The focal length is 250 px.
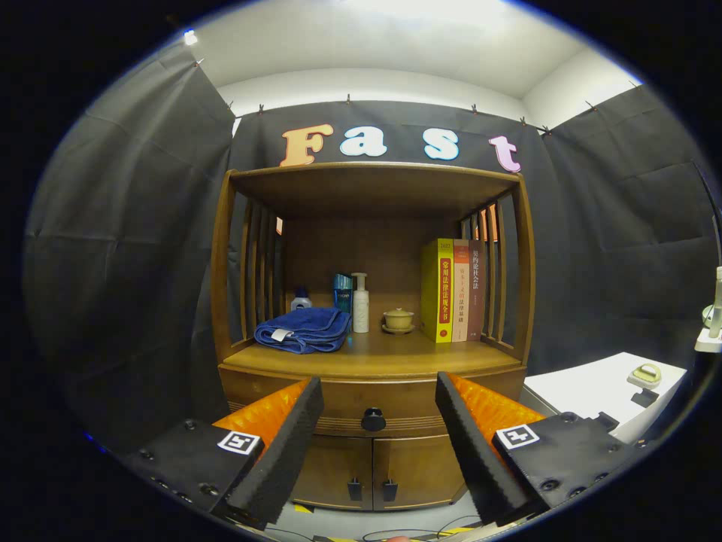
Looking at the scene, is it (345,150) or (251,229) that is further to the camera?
(345,150)

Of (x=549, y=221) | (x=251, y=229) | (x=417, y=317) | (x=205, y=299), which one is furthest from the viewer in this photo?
(x=549, y=221)

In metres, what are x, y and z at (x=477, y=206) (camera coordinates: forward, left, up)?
(0.599, -0.315, 0.205)

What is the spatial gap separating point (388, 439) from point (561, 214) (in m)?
1.69

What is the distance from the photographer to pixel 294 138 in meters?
1.40

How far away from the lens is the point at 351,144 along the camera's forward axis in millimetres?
1369

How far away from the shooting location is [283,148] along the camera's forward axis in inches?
54.75

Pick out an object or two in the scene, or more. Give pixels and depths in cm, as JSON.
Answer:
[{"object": "round knob", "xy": [374, 419], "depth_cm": 32.5}, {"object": "folded towel", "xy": [304, 329], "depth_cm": 50.0}, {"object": "countertop", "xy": [408, 354], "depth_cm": 48.0}]

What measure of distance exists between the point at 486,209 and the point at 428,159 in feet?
3.19

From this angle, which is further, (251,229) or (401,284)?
(401,284)

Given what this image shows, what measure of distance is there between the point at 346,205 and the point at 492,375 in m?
0.58

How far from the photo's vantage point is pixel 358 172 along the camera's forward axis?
17.37 inches

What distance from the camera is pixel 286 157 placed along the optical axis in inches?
54.33

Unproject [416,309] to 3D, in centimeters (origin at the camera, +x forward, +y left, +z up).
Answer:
(74.1, -17.0, -13.5)

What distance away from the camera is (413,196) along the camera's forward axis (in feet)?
1.86

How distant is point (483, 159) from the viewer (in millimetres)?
1298

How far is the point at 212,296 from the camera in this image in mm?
395

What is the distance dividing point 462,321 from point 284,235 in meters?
0.62
